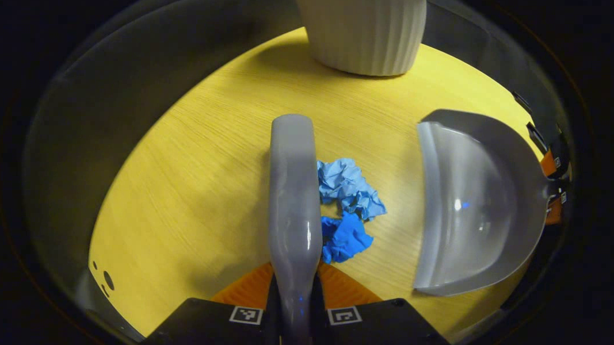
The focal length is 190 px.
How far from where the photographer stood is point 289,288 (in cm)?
9.0

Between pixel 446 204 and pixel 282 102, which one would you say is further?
pixel 282 102

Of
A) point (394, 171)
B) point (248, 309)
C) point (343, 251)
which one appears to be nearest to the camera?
point (248, 309)

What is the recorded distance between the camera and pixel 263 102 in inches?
8.80

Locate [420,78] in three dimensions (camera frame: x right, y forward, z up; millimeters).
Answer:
(199, 236, 187)

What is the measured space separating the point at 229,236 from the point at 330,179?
0.379 ft

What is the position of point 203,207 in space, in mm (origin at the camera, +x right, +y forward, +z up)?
(-110, 172, -42)

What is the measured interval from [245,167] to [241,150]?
0.02m

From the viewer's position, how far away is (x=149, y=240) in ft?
0.51

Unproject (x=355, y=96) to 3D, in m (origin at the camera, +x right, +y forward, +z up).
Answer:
(0.067, 0.225, 0.117)

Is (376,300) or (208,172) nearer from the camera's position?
(376,300)

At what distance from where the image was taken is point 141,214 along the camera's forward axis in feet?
0.56

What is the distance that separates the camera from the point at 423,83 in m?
0.23

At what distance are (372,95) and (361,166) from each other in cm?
12.7

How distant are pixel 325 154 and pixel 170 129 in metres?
0.24

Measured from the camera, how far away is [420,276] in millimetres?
132

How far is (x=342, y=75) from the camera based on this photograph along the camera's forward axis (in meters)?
0.24

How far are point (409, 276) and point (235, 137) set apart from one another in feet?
0.85

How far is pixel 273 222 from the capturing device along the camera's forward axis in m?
0.11

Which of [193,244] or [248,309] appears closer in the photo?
[248,309]

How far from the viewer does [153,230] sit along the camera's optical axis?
16.2 cm

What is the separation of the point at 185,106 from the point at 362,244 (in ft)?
1.10

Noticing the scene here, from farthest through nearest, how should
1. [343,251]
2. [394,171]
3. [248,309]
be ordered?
[394,171]
[343,251]
[248,309]
